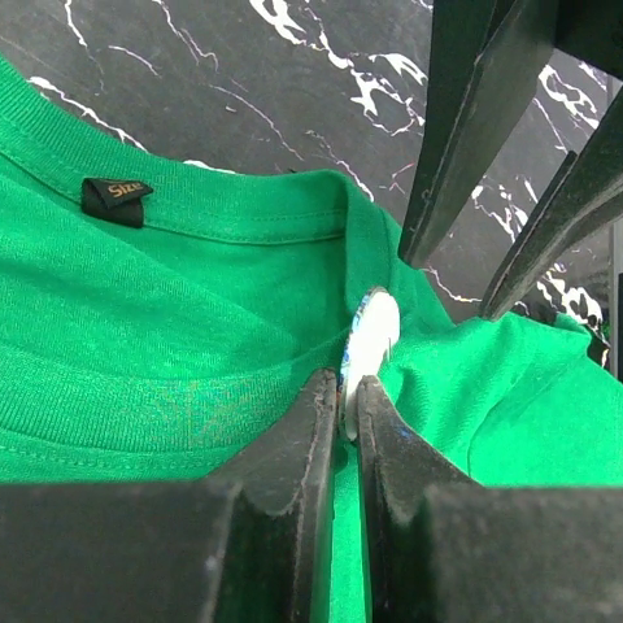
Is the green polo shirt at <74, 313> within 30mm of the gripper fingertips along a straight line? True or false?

false

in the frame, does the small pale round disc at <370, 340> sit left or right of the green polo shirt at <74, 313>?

right

